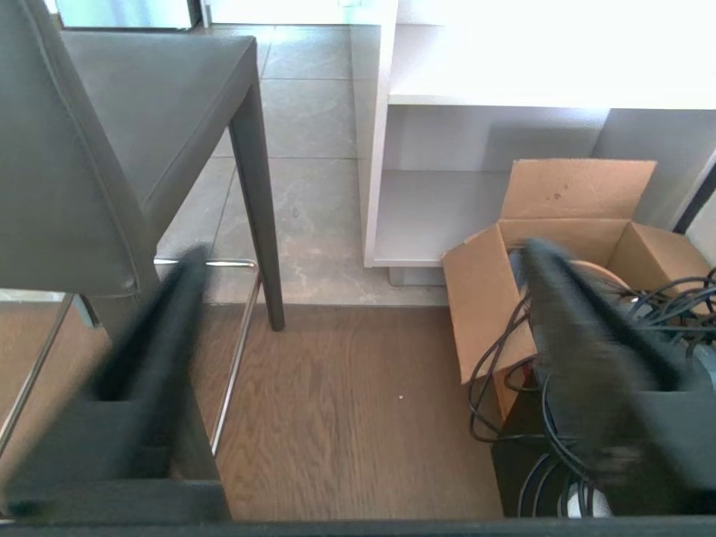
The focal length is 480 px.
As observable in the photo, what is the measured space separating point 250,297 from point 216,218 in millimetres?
313

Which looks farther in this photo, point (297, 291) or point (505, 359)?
point (297, 291)

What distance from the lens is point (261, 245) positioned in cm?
81.4

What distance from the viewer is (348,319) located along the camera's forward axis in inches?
38.32

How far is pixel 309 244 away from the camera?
1.138 m

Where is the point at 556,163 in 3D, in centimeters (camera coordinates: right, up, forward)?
(32.1, 17.0, 79.7)

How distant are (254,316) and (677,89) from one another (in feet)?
2.692

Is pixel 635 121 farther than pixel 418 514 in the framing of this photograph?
Yes

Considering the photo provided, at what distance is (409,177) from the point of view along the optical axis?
1.132 meters

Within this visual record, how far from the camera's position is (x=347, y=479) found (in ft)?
2.455

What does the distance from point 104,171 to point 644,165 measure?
81.1 centimetres

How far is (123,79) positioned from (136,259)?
10.42 inches

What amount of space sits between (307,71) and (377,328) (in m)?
1.287

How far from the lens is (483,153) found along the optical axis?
1.149 meters

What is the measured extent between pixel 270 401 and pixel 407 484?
0.881 ft

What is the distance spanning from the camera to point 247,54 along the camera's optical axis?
54.1 cm

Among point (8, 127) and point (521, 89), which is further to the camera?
point (521, 89)

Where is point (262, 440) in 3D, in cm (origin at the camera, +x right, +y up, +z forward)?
(-16.0, -28.6, 78.5)

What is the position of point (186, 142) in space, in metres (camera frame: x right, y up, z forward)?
(-0.140, 0.103, 0.385)

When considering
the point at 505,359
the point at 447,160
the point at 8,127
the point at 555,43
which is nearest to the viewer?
the point at 8,127

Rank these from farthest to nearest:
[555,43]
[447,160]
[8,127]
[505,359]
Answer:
1. [447,160]
2. [555,43]
3. [505,359]
4. [8,127]

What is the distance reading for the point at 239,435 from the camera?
79.0 cm

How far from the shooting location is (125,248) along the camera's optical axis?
29.4cm
